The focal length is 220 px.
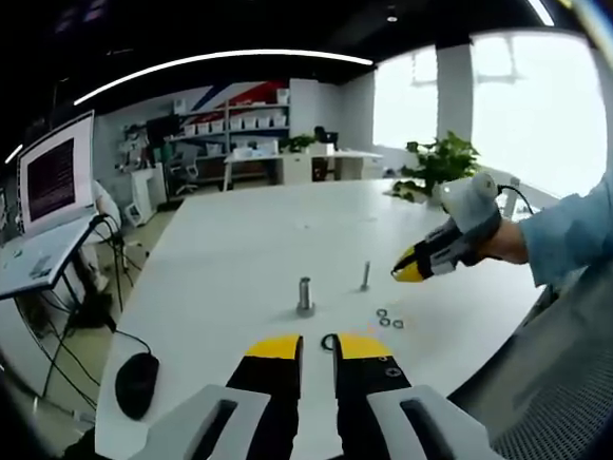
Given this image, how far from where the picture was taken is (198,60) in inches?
137.84

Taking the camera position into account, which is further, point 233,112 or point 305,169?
point 233,112

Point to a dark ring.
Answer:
(325, 342)

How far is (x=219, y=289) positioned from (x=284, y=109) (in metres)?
5.417

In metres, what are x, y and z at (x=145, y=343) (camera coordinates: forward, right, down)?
(0.266, -0.273, 0.186)

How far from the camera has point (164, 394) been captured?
19.5 centimetres

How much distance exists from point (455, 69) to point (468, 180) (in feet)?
10.435

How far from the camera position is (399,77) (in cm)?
308.3

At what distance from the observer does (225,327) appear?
1.071ft

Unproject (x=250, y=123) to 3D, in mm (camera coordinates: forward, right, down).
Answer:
(4672, -1303, -2457)

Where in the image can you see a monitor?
(55, 174)

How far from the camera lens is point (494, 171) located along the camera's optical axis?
71.22 inches

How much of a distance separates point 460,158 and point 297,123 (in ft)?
15.983

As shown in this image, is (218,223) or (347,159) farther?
(347,159)

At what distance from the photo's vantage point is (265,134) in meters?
4.906

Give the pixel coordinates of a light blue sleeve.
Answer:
[574,232]

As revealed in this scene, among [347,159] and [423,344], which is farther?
[347,159]

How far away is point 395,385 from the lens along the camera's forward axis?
6.2 centimetres

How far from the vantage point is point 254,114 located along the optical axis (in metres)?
4.697

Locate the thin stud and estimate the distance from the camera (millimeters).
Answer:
(365, 275), 403 millimeters

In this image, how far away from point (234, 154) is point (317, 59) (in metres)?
3.394
